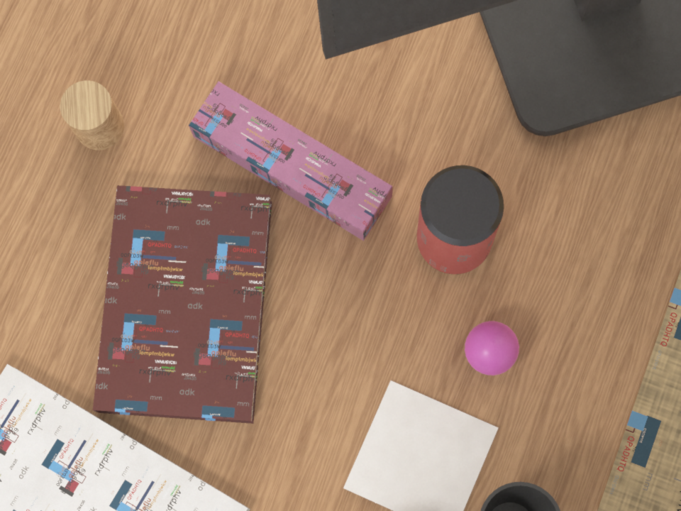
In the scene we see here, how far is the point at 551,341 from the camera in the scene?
1.196 metres

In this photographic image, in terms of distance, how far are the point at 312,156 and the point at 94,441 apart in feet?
0.995

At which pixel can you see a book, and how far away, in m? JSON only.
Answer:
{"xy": [184, 304], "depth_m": 1.187}

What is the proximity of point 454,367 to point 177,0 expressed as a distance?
0.418 meters

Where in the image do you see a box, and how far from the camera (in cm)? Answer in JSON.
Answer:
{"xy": [291, 160], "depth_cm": 119.8}

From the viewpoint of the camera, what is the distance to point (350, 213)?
118.6 cm

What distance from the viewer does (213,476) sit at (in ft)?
3.869

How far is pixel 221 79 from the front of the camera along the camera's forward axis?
1253mm

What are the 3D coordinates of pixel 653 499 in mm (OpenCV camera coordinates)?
(406, 316, 1806)

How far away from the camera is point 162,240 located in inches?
47.20

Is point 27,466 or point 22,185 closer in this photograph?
point 27,466

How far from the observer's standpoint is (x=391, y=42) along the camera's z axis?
125.6cm

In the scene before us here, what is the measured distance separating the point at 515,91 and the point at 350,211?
0.188 meters

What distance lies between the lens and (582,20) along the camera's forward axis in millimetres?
1243

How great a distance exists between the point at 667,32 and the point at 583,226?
19.2cm

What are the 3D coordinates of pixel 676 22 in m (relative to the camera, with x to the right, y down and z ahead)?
(0.300, -0.208, 1.242)

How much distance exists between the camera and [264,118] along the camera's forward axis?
3.958 feet

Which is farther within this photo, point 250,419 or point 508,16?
point 508,16
